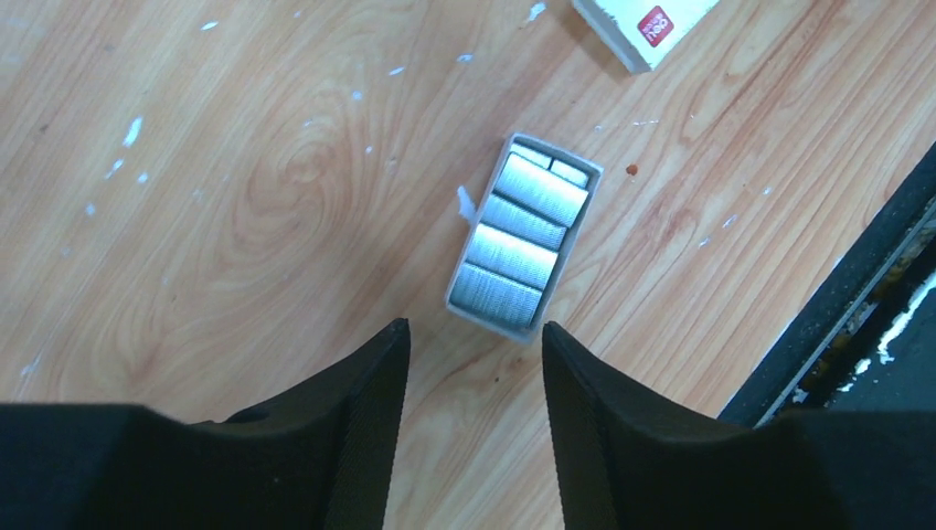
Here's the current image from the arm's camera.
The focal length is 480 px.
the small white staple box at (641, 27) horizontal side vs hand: right
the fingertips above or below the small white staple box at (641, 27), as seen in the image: below
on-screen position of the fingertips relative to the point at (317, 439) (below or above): above
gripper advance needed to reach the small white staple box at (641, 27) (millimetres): 58
